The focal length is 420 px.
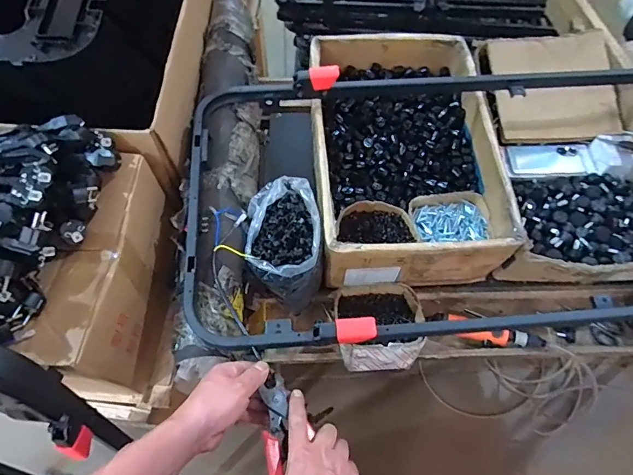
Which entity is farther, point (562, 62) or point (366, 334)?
point (562, 62)

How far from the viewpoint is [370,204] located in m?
0.874

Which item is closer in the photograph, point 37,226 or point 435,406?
point 37,226

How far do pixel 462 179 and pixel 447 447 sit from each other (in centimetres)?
95.1

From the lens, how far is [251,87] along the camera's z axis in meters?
0.818

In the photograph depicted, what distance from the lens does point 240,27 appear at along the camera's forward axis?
0.947 meters

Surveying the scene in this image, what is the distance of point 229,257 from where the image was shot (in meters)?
0.696

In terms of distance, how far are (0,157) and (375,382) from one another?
1.201 m

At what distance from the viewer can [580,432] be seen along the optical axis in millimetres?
1590

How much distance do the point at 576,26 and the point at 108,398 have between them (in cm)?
131.8

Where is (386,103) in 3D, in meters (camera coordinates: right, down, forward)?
(0.162, -0.309, 0.975)

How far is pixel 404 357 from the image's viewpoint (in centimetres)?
75.4

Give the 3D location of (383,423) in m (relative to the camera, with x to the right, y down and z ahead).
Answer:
(0.219, 0.608, 1.388)

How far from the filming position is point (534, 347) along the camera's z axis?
0.823m

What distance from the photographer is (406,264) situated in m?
0.768

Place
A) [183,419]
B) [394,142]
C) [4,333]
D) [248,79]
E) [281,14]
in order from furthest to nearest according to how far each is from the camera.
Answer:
[281,14]
[394,142]
[248,79]
[4,333]
[183,419]

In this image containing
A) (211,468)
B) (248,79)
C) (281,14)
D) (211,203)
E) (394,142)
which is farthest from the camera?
(281,14)

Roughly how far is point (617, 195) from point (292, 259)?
68.3 centimetres

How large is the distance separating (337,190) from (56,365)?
0.598 metres

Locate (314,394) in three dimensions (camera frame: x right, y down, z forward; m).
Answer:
(-0.008, 0.525, 1.416)

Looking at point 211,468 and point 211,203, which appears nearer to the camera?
point 211,203

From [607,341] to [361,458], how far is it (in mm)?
815

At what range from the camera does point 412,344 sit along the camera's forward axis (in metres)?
0.750
